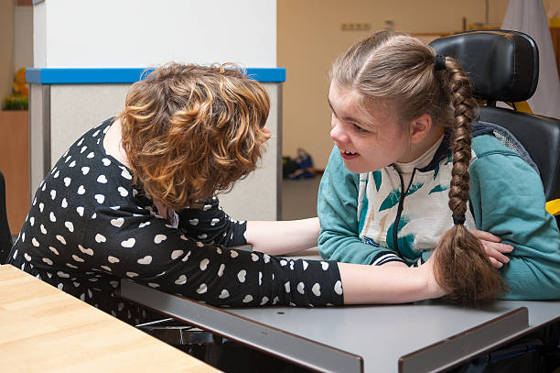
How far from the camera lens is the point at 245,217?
2.55 m

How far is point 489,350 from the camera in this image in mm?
906

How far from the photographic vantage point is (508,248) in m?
1.12

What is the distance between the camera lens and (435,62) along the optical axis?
1.15 meters

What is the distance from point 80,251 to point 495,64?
36.5 inches

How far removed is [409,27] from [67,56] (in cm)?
476

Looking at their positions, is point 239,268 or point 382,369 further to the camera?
point 239,268

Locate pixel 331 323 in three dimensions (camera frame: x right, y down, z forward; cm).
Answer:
(8, 20, 101)

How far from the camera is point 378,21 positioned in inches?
258

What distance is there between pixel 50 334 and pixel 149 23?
5.65ft

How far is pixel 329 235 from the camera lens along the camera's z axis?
136cm

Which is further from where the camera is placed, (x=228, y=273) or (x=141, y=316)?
(x=141, y=316)

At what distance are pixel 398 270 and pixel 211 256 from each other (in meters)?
0.30

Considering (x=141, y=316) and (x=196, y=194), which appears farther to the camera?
(x=141, y=316)

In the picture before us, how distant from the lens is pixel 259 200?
2545mm

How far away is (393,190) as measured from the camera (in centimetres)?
129

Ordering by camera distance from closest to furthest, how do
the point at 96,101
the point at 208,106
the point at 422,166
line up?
the point at 208,106, the point at 422,166, the point at 96,101

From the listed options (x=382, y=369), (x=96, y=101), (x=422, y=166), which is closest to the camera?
(x=382, y=369)

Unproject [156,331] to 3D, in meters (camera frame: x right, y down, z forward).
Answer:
(-0.20, 0.24, 1.13)

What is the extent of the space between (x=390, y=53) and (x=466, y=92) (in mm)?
140

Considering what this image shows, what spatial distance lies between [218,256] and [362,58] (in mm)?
410

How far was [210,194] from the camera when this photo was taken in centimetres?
111

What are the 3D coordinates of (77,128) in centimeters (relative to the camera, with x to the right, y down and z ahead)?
(-67, -19, 225)
